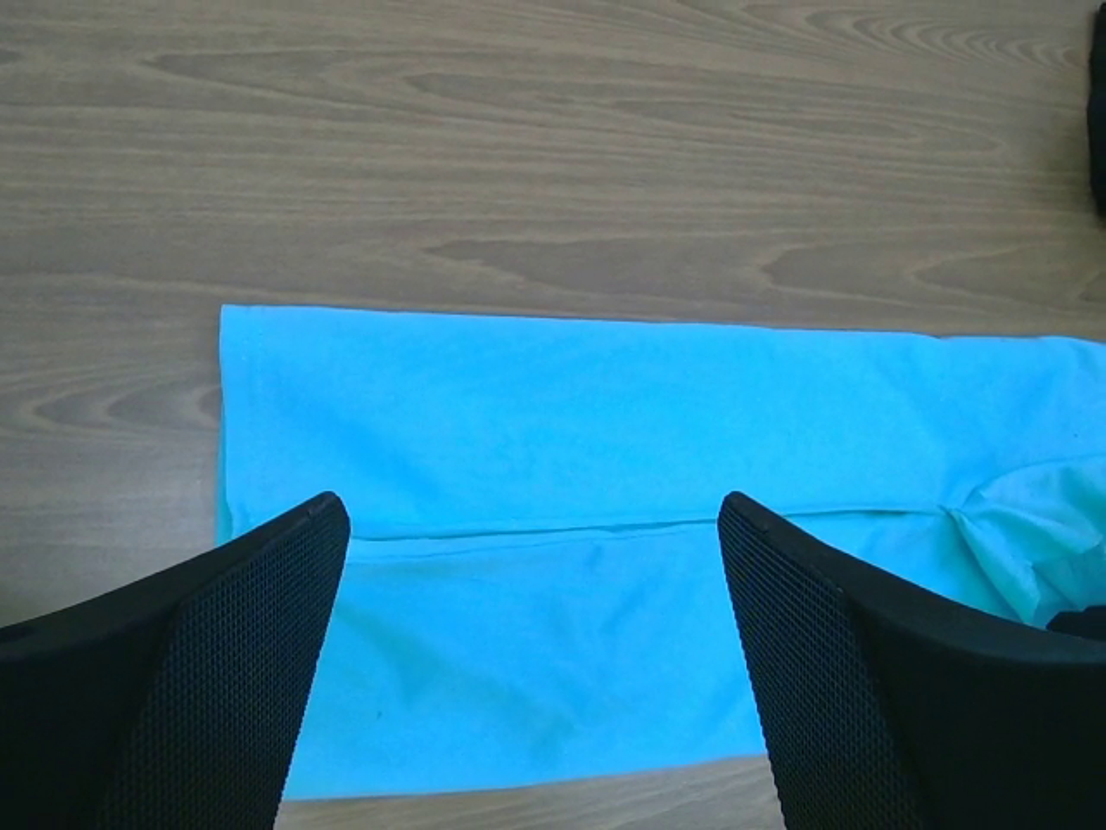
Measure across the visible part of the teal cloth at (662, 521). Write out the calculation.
Actual size ≈ 21.9 cm
Opposite edges: (662, 324), (662, 765)
Apparent size = 765 - 324 = 441 px
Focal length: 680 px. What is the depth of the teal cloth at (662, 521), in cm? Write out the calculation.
Distance from the camera = focal length × actual size / apparent size = 680 × 21.9 / 441 = 33.8 cm
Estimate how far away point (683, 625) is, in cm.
33.6
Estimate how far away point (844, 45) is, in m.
0.432
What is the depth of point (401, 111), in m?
0.346
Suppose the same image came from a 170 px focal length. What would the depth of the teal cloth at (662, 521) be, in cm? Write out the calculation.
Distance from the camera = focal length × actual size / apparent size = 170 × 21.9 / 441 = 8.4 cm
